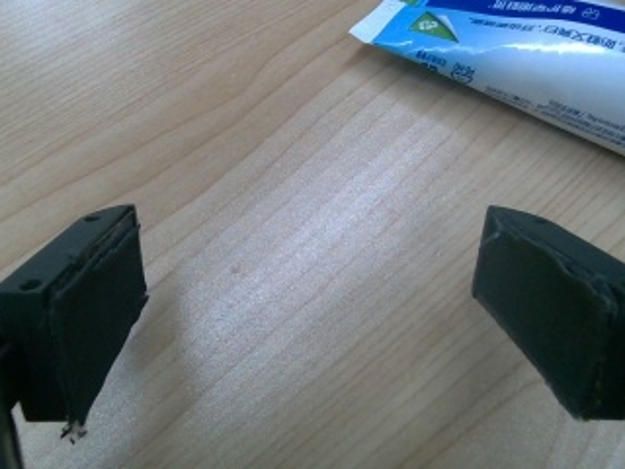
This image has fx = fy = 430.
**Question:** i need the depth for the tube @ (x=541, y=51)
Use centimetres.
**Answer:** It's about 12.6 centimetres away.

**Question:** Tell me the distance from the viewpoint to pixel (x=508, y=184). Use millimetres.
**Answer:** Close to 133 millimetres.

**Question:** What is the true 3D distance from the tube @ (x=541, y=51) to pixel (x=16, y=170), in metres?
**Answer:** About 0.160 metres.

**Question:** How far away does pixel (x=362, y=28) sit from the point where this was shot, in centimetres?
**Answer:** 14.3 centimetres from the camera.

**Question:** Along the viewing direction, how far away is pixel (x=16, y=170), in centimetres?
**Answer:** Depth: 12.3 centimetres.

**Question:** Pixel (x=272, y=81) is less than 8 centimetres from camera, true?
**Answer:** no

